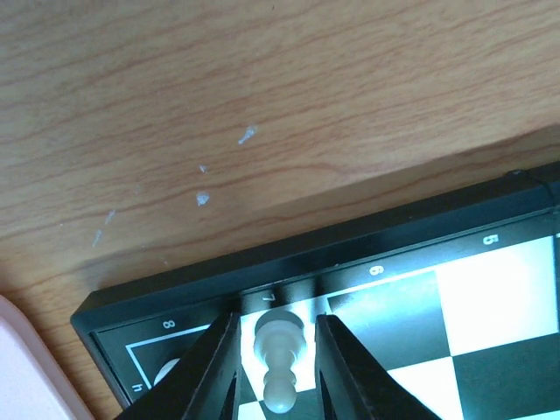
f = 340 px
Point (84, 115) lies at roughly 99 mm from the camera.
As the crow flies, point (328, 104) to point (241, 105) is 25 mm.
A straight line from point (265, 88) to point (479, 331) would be 95 mm long.
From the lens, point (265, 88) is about 96 mm away.
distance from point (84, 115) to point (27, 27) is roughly 26 mm
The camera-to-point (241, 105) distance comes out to 98 mm.
